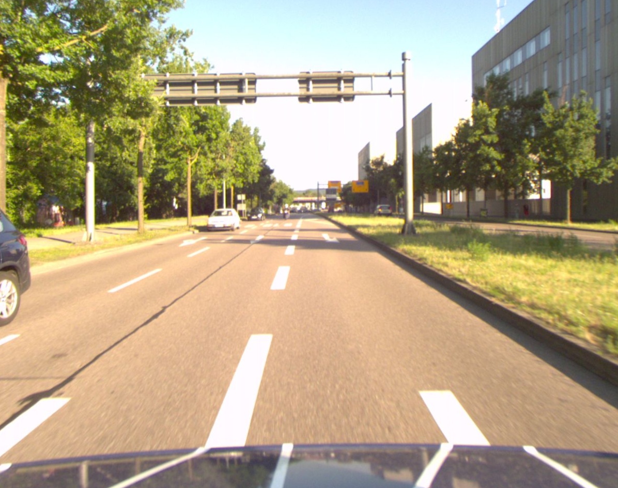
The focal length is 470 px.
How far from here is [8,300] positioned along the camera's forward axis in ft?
21.1

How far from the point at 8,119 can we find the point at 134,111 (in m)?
3.67

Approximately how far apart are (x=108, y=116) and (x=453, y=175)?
146 feet

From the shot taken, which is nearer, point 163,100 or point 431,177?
point 163,100

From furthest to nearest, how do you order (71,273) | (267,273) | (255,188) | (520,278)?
(255,188) → (71,273) → (267,273) → (520,278)

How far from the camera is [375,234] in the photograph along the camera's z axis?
21.1 m

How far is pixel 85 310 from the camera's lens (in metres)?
7.84

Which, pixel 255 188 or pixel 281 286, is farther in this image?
pixel 255 188

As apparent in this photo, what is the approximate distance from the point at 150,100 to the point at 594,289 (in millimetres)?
12951

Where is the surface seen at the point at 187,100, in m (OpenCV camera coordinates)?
(-4.82, -5.64, 17.81)

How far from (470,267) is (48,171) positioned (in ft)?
109

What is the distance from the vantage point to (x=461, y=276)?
9354 millimetres

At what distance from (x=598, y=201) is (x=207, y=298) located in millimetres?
41705

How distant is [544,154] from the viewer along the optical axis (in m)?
34.9

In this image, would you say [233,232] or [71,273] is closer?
[71,273]

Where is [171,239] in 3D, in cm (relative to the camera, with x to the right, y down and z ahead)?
(-683, -26, 2270)

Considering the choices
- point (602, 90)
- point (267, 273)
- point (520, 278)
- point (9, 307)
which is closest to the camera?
point (9, 307)

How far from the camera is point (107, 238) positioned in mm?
21462

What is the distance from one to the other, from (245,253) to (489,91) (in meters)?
32.9

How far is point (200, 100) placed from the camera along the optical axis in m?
17.7

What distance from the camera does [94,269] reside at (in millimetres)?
12877

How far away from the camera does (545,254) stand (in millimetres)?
12770

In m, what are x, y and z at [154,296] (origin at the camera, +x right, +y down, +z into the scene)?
(-2.96, 0.96, 8.82)
